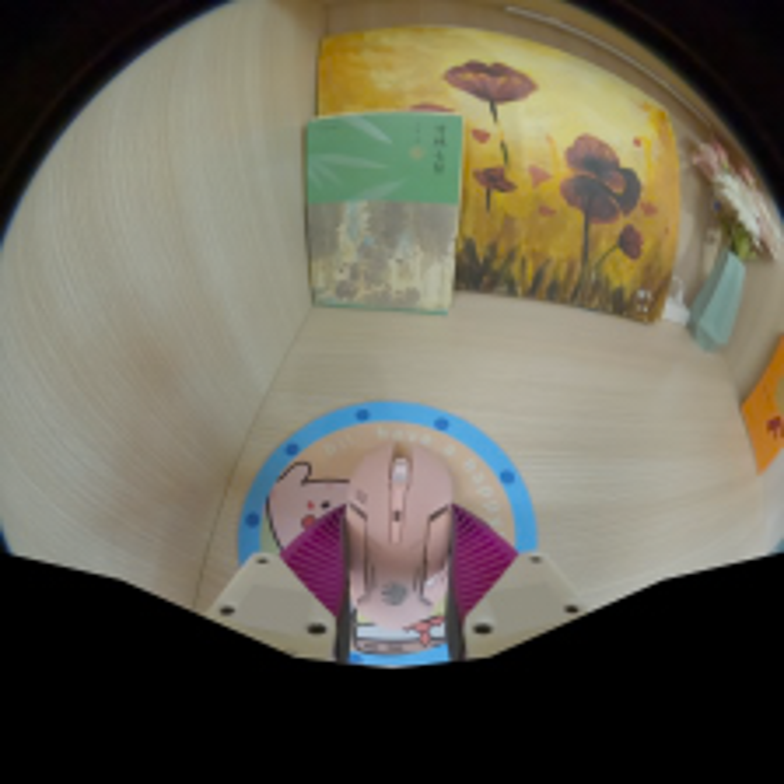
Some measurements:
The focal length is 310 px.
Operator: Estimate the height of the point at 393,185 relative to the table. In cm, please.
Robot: roughly 14.4 centimeters
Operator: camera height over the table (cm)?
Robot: roughly 21.1 centimeters
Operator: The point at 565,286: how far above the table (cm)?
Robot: roughly 3.2 centimeters
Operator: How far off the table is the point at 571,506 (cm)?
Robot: roughly 0.0 centimeters
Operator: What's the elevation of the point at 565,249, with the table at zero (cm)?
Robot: roughly 7.9 centimeters
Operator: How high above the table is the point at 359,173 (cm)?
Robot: roughly 15.9 centimeters
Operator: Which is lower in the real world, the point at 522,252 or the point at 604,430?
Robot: the point at 604,430
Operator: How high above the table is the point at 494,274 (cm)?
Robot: roughly 3.2 centimeters
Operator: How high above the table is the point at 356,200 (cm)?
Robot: roughly 12.8 centimeters
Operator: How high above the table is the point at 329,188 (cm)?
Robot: roughly 14.5 centimeters
